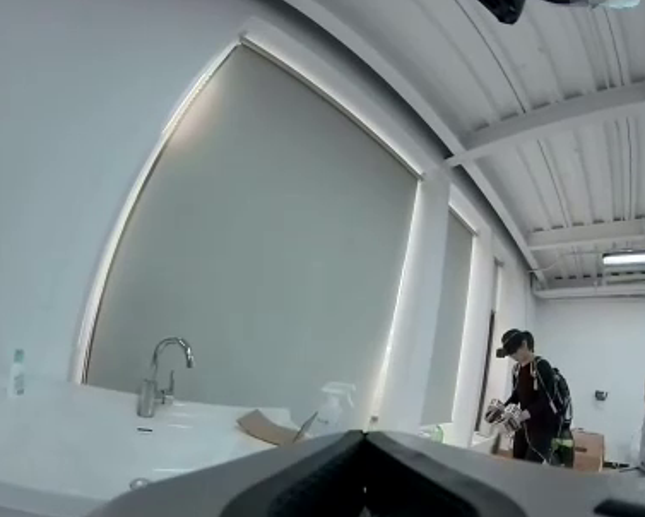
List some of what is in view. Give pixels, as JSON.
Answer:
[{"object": "sink", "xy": [43, 442]}]

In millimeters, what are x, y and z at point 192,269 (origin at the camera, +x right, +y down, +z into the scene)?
(-520, 32, 1000)

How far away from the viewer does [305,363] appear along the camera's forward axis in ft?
3.98

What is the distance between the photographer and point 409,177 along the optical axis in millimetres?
1961

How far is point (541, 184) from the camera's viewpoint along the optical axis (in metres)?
2.03

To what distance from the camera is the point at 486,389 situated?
8.045 ft

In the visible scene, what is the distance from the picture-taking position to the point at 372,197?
1.67m

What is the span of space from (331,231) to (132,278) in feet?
3.15

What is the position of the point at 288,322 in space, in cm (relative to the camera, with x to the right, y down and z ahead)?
(-16.8, 30.2, 120.0)

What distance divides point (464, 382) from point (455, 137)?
7.048 ft

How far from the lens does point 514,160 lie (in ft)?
6.36

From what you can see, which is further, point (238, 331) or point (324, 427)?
point (238, 331)

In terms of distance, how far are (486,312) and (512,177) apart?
54.75 inches

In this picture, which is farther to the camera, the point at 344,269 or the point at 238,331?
the point at 344,269

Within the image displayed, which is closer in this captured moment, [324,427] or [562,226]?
[324,427]

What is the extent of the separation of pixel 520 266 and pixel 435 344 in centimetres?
227.5

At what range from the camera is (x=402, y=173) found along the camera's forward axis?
191.1 cm

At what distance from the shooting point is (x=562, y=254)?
8.855 ft
